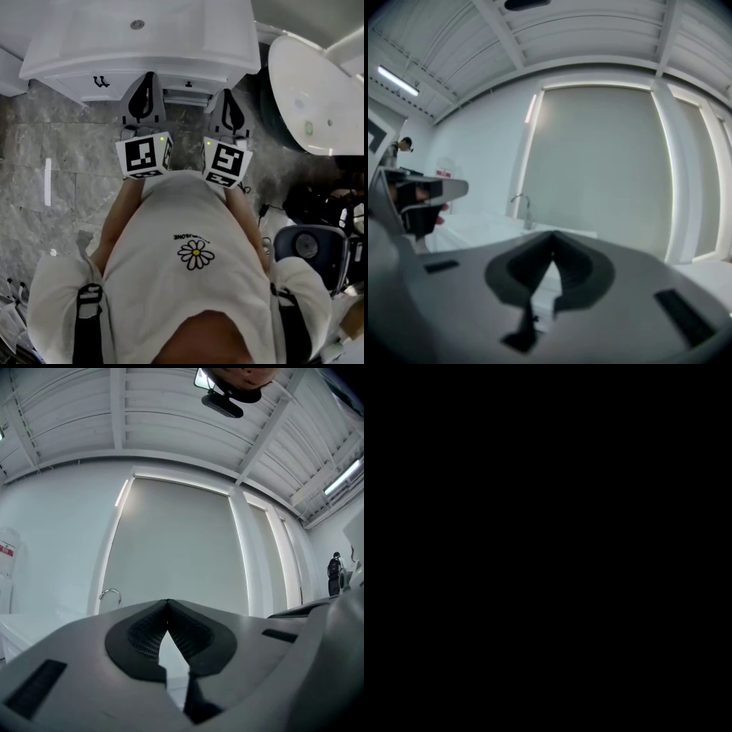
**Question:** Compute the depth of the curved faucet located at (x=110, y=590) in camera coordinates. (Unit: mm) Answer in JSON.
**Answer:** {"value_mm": 521}

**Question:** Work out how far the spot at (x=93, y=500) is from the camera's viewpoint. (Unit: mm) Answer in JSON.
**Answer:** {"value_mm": 804}

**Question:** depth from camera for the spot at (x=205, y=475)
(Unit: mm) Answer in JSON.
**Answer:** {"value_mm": 1441}

